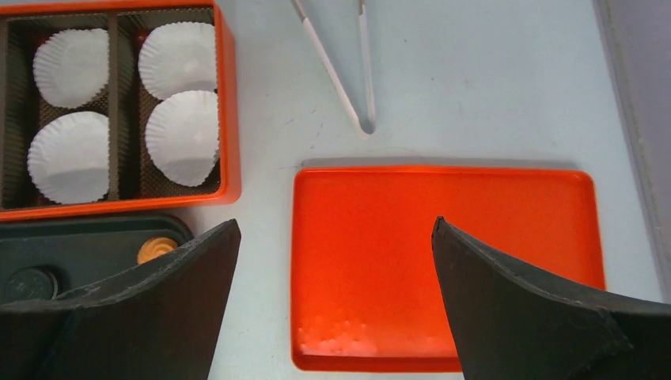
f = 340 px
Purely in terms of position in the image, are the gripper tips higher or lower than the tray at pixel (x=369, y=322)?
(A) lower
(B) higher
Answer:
(B)
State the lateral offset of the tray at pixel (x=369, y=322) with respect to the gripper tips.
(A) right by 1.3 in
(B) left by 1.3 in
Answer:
(A)
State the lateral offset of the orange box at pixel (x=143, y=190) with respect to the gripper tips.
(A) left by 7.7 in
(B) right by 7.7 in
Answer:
(A)
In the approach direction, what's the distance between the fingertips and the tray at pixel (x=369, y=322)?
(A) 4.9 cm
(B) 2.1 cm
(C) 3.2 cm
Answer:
(C)
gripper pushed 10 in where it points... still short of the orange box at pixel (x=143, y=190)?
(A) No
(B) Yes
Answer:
(A)
